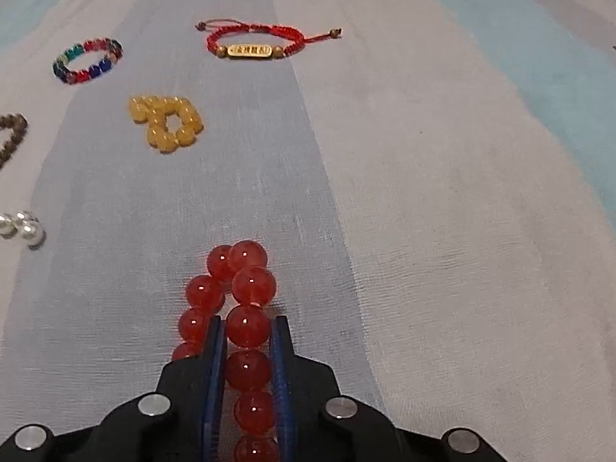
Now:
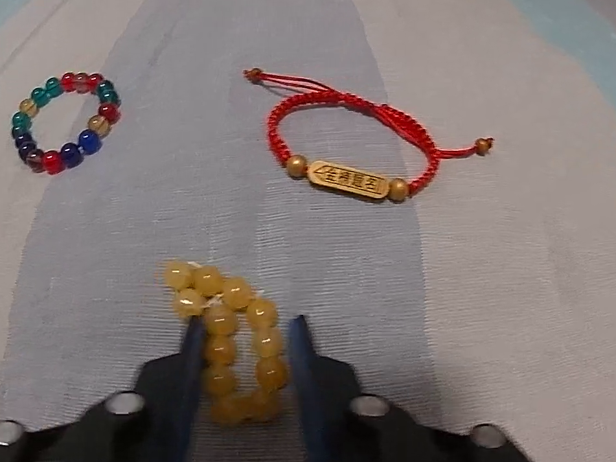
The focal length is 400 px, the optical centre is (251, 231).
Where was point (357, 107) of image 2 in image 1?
[259, 30]
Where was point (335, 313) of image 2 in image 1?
[241, 97]
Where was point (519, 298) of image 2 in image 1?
[356, 85]
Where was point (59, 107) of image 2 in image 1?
[82, 58]
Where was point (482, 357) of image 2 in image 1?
[331, 106]
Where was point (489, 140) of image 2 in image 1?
[339, 29]
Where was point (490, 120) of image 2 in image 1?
[346, 26]
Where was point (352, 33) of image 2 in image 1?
[263, 3]
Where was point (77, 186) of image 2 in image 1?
[99, 82]
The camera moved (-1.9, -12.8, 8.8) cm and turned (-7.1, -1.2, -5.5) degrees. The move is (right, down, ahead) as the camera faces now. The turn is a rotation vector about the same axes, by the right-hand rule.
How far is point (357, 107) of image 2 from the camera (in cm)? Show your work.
In image 1: (259, 30)
Lens distortion: too large to triangulate
Depth by eye ~ 16.3 cm
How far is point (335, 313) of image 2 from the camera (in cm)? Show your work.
In image 1: (241, 97)
Lens distortion: small
With the camera's turn undone = (241, 97) rotated by (7.1, 1.2, 5.5) degrees = (265, 39)
Parallax in y = 39 - 313 = -274 px
Pixels from centre = 39 - 231 = -192 px
Depth = (focal length * move down - pixels from centre * move ahead) / parallax = (400 * (-12.8) - (-192) * 8.8) / (-274) = (-5120 - (-1689.6)) / (-274) = -3430.4 / (-274) = 12.5 cm
